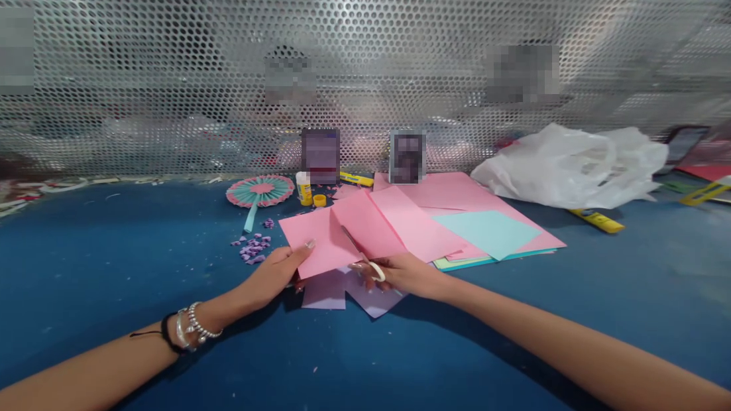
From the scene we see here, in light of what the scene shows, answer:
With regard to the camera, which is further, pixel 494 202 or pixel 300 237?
pixel 494 202

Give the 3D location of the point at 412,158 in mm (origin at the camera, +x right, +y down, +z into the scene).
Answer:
(110, -149, 504)

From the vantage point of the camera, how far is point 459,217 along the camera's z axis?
408 mm

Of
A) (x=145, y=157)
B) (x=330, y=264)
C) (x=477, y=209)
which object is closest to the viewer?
(x=330, y=264)

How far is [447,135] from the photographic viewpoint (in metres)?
0.83

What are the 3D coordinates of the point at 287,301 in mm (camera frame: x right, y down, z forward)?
(-99, 160, 259)

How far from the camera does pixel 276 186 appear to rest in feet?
1.48

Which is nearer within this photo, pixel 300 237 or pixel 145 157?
pixel 300 237

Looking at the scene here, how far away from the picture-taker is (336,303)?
0.26 metres

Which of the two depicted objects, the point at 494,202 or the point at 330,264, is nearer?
the point at 330,264

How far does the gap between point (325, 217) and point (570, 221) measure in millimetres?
488

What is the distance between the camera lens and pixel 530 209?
18.85 inches

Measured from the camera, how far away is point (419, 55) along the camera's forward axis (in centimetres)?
105.5

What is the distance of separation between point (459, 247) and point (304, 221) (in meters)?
0.25

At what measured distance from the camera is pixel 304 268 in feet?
0.79

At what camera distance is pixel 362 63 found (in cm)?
105.1

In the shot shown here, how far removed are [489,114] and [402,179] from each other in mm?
737

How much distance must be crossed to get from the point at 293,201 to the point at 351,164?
0.23 m

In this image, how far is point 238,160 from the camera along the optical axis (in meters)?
0.55

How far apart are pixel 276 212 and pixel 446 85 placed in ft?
4.32

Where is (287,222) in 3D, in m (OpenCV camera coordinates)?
(-0.103, 0.029, 0.264)

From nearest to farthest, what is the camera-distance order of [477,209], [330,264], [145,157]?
[330,264], [477,209], [145,157]

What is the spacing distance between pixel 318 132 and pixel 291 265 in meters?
0.34
